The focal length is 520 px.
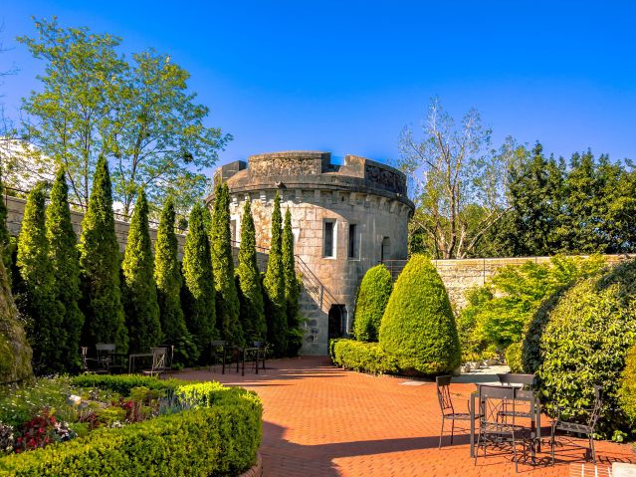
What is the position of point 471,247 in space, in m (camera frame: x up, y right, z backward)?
(-0.54, 9.20, -31.48)

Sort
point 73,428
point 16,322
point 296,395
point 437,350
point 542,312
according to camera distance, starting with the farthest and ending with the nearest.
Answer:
point 437,350 → point 296,395 → point 542,312 → point 16,322 → point 73,428

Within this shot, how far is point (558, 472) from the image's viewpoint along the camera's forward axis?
20.4 ft

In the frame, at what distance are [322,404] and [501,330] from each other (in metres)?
6.73

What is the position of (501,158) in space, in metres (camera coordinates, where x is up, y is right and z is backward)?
(4.85, 11.15, -31.94)

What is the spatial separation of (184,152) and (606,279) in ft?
72.3

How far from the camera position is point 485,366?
60.9 ft

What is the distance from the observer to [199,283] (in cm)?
1679

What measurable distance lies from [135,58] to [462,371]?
2030 cm

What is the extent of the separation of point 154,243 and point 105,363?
15.6 feet

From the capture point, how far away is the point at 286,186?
21.6 meters

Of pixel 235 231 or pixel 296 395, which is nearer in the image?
pixel 296 395

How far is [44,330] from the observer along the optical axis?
1161cm

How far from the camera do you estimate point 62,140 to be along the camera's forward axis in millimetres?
23820

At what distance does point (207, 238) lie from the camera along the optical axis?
17.3 metres

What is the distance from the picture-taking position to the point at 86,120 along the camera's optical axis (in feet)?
77.6

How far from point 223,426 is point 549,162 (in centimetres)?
2691

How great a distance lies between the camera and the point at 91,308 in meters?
13.1

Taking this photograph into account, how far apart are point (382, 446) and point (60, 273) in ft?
28.7

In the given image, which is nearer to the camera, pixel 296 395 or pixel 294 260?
pixel 296 395

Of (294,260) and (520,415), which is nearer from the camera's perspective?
(520,415)

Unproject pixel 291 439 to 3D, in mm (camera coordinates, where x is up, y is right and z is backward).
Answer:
(-2911, -389, -7601)

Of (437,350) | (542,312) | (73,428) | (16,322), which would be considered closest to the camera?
(73,428)
